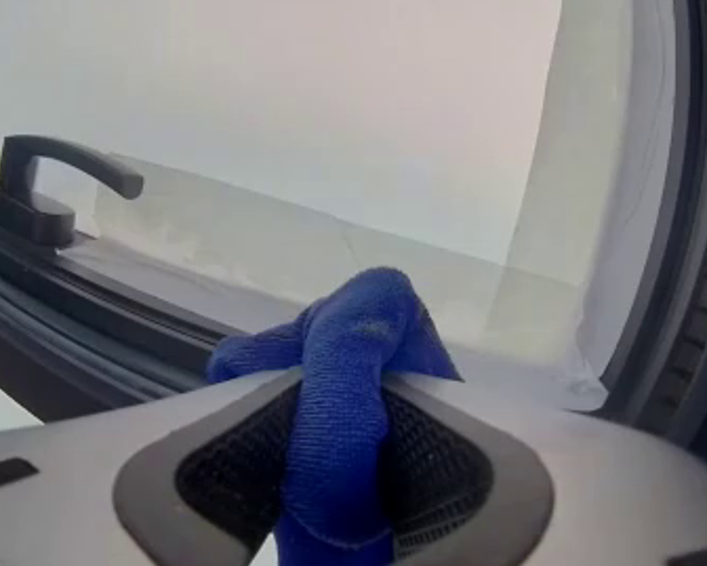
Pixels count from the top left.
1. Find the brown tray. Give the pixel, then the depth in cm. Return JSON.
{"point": null, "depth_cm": null}
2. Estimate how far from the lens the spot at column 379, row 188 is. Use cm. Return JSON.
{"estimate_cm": 16.6}
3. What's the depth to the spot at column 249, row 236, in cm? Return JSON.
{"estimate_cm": 17.5}
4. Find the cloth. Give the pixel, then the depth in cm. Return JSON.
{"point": [348, 407], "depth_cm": 9.6}
